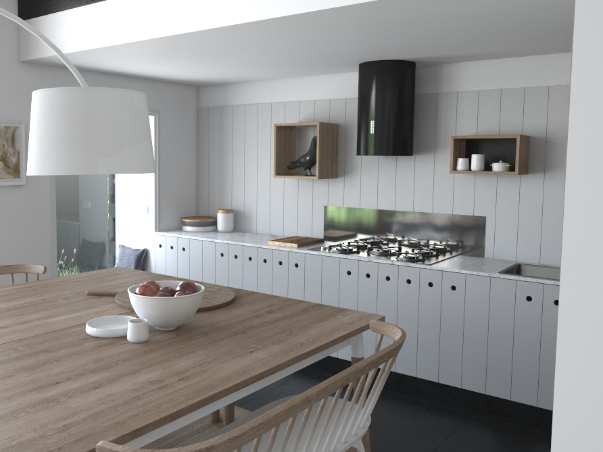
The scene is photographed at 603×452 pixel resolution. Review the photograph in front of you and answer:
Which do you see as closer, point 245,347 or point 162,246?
point 245,347

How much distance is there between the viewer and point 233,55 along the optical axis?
158 inches

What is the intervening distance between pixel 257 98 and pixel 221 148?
0.62 metres

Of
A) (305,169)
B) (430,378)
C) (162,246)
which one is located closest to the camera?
(430,378)

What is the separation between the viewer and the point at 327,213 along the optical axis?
5.10 m

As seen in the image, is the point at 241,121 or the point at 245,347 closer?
the point at 245,347

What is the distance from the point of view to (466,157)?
4403 mm

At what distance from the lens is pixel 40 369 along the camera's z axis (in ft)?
6.37

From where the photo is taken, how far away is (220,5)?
313 centimetres

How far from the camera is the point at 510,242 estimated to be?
4.29m

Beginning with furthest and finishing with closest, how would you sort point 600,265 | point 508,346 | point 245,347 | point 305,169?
point 305,169 > point 508,346 > point 245,347 > point 600,265

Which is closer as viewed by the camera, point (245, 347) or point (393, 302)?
point (245, 347)

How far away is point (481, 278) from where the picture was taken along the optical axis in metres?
3.85

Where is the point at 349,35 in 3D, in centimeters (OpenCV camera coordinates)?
(27, -108, 339)

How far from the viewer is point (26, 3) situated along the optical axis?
4.13 metres

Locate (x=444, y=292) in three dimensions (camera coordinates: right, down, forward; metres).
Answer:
(0.93, 0.43, 3.99)

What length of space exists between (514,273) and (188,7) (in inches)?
105

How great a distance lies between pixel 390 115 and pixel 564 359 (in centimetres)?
378

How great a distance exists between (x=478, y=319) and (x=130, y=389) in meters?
2.64

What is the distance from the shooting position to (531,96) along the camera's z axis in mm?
4129

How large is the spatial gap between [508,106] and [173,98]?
117 inches

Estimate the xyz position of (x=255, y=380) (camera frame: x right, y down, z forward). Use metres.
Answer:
(-0.15, 0.50, 1.96)

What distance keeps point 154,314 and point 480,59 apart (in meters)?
3.07
